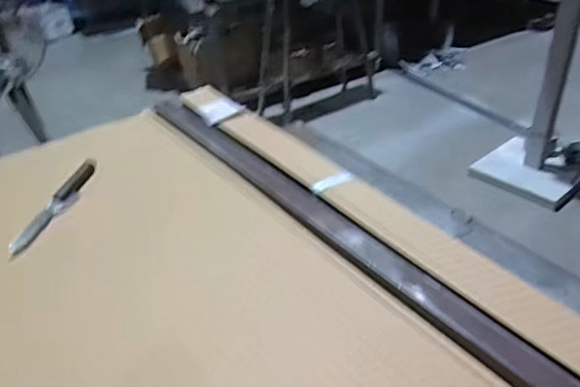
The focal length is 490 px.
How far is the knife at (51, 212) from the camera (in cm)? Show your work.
Opposite edges: (96, 163), (9, 255)
Physical span parallel to the image plane: about 19.9 cm
Apparent span = sqrt((96 - 9)^2 + (255 - 163)^2) = 127 px
Depth = focal length * physical span / apparent span = 490 * 19.9 / 127 = 76.8 cm
